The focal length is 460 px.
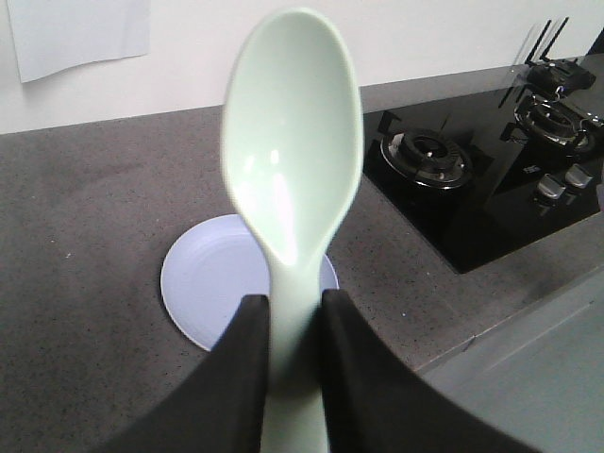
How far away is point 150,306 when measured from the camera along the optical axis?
1.802 feet

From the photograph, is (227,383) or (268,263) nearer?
(227,383)

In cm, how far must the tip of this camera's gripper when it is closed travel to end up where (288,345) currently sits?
1.2

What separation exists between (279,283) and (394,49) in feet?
3.342

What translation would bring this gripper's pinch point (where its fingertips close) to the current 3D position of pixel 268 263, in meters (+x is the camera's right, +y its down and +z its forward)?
(-0.006, -0.014, 0.001)

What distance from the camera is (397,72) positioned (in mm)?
1099

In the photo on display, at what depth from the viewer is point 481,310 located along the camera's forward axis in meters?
0.653

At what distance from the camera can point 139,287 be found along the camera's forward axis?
22.23 inches

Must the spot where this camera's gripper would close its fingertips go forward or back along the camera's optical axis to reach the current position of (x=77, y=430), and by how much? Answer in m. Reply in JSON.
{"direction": "forward", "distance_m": 0.320}

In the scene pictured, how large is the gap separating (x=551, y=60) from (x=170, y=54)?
1.127 meters

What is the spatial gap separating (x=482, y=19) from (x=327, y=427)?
1225 mm

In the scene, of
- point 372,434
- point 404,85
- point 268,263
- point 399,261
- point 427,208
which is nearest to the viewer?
point 372,434

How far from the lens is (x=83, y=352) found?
0.495 m

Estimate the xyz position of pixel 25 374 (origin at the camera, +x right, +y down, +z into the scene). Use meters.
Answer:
(-0.266, 0.172, 0.467)

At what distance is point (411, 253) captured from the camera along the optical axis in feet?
2.309

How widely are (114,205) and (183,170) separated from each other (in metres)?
0.124

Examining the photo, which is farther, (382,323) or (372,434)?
(382,323)

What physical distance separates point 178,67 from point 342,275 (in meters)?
0.442

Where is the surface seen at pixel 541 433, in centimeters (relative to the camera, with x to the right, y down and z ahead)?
(75.0, 70.1, 141.7)

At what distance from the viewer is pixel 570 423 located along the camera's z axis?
1.459 m

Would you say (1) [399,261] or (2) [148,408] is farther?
(1) [399,261]

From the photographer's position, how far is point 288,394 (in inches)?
4.33

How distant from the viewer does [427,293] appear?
2.149ft

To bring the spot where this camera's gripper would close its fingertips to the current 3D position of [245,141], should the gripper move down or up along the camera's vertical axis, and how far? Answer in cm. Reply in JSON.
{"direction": "up", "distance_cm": 4.8}

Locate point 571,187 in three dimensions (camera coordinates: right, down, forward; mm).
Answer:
(539, -28, 912)

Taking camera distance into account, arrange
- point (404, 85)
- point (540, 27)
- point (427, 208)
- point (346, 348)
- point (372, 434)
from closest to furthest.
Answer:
1. point (372, 434)
2. point (346, 348)
3. point (427, 208)
4. point (404, 85)
5. point (540, 27)

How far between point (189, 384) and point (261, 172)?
0.069 meters
